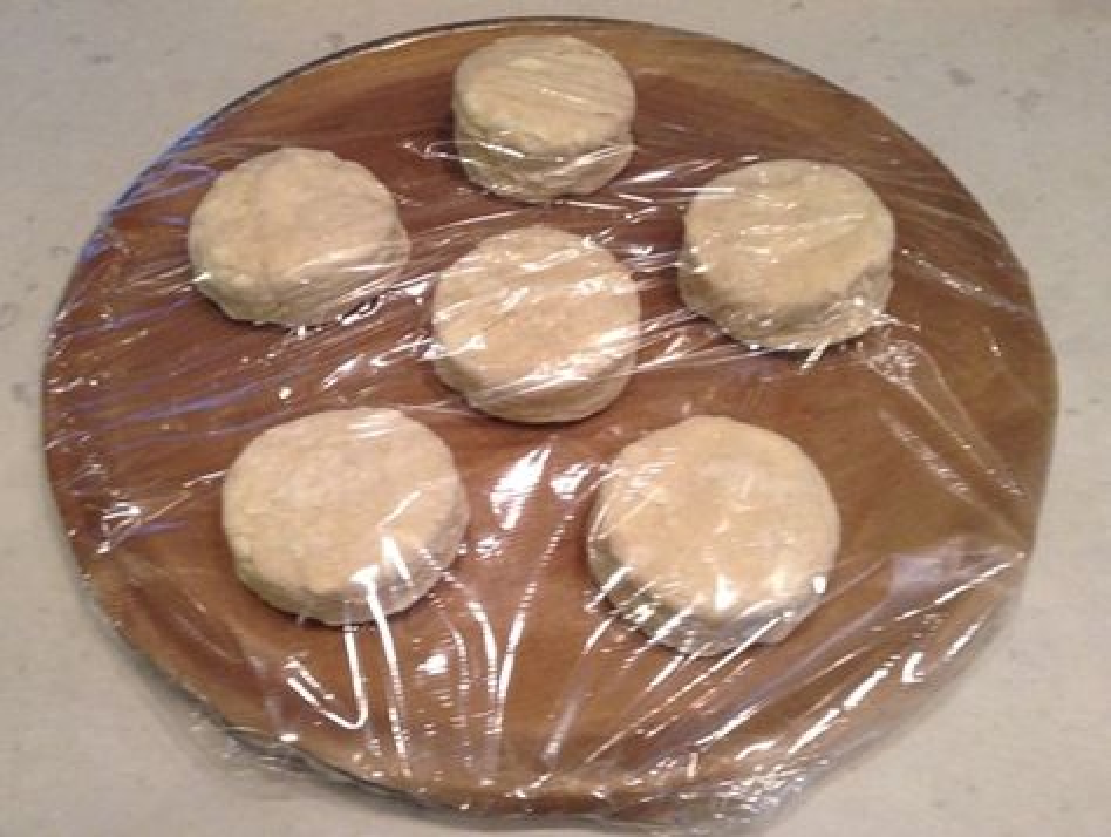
The span of the biscuit dough round located at (713,535) from edge to edge is 67 mm.
